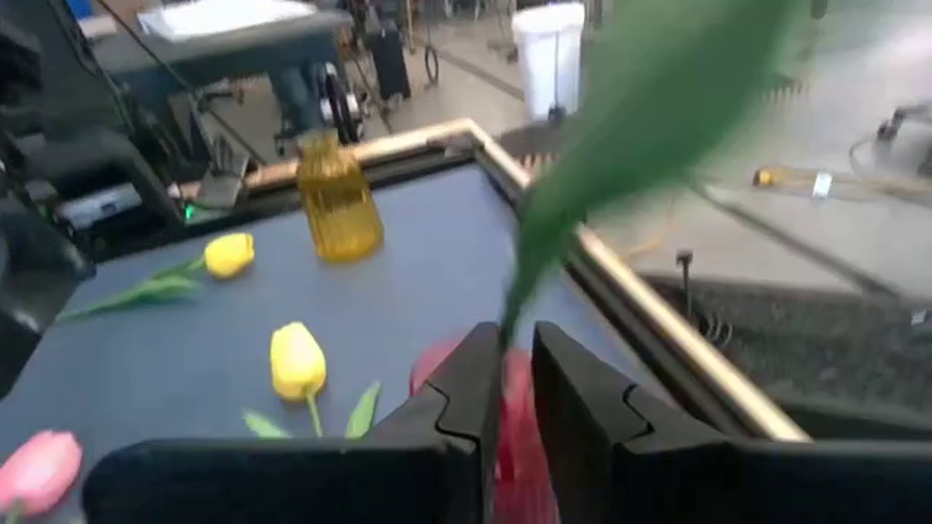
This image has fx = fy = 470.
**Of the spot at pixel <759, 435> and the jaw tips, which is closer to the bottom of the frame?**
the spot at pixel <759, 435>

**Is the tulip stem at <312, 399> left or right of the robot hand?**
left

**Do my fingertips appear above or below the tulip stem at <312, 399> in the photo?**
above

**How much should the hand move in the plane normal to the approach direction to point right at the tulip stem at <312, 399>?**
11.4 centimeters left and 13.2 centimeters down

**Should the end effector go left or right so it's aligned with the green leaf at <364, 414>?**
left

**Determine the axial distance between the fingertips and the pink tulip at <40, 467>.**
approx. 10.8 centimeters

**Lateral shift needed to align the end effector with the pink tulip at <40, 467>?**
25.4 centimeters left

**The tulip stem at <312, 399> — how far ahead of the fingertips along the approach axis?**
approx. 15.5 centimeters

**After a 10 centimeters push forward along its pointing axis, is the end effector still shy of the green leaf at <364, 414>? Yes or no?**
yes

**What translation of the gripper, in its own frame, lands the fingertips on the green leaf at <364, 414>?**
7.7 centimeters left, 13.2 centimeters down and 14.1 centimeters forward

